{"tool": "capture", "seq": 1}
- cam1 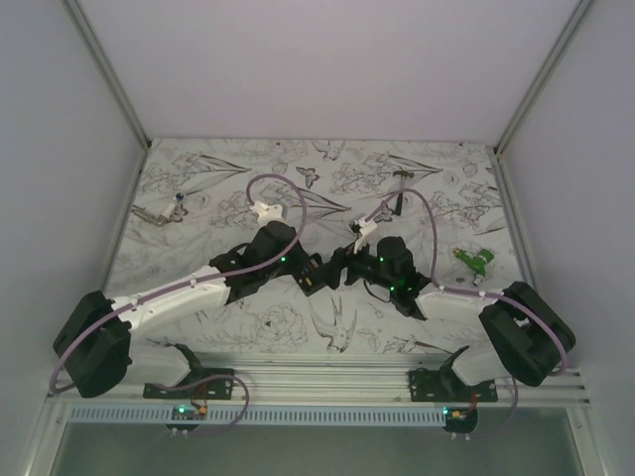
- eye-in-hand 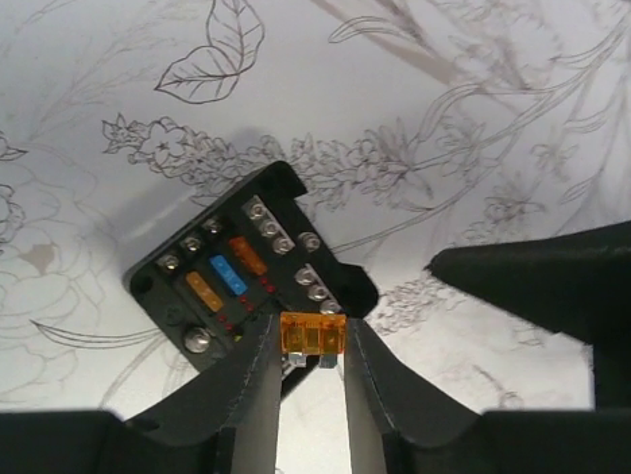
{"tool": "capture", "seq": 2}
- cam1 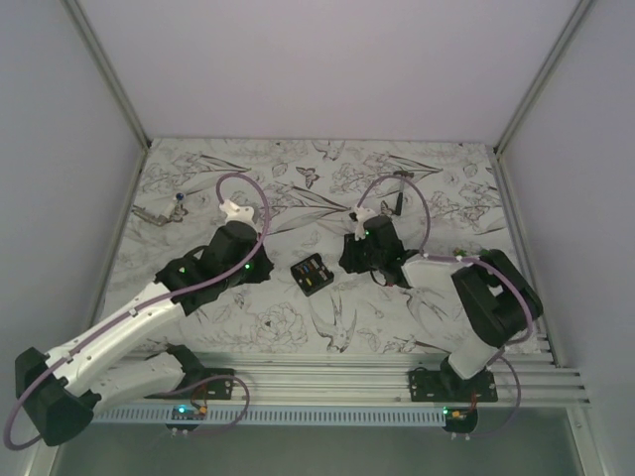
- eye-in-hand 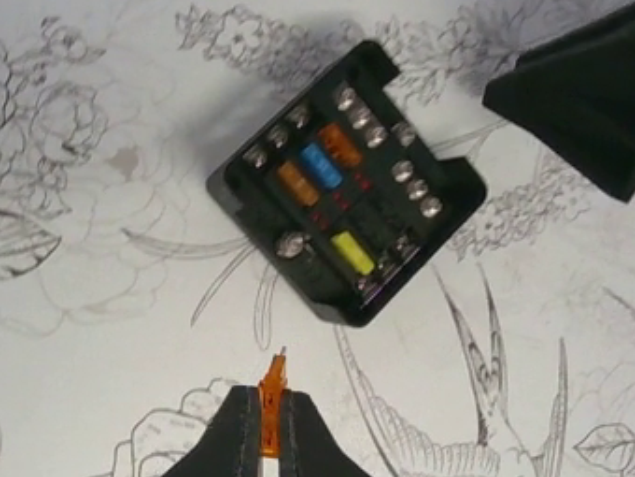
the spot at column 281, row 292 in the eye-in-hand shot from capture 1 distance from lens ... 24.3 centimeters
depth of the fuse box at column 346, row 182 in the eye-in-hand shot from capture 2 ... 30.6 centimeters
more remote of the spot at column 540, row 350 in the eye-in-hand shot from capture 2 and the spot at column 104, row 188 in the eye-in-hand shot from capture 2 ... the spot at column 540, row 350 in the eye-in-hand shot from capture 2
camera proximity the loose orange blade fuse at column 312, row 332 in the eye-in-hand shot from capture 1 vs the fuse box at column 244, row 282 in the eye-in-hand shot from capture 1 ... the loose orange blade fuse
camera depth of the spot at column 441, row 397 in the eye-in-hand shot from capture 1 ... 8.7 centimeters
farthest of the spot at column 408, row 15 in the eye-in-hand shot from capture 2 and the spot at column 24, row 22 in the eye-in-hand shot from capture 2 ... the spot at column 408, row 15 in the eye-in-hand shot from capture 2
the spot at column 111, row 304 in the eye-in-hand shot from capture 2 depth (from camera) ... 29.4 centimeters
